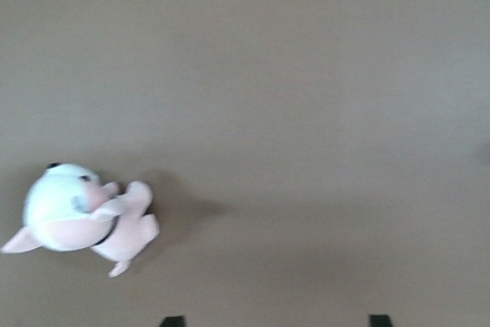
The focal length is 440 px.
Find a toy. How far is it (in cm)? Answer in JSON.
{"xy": [73, 213], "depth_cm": 53.5}
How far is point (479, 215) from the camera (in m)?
0.571
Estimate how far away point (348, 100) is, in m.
0.600
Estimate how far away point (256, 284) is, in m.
0.653
